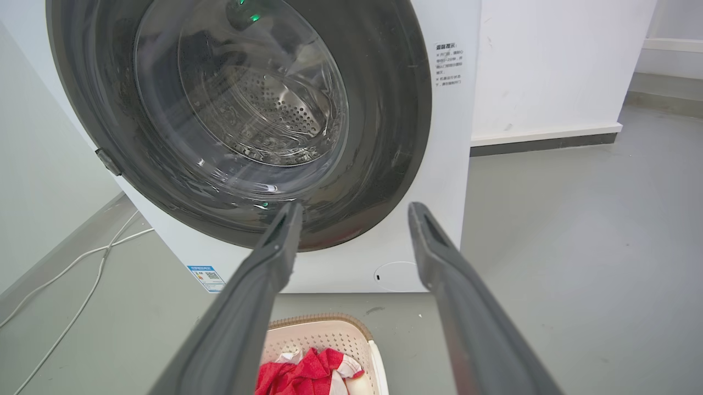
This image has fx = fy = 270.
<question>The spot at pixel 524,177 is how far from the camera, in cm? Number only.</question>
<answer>89.4</answer>
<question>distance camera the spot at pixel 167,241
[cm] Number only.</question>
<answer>59.4</answer>
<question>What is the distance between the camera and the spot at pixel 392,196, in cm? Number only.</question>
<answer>38.5</answer>
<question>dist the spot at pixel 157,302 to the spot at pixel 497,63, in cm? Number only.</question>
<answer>126.3</answer>
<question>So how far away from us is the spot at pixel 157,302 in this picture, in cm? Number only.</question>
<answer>77.7</answer>
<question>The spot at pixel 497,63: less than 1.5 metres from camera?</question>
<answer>yes</answer>
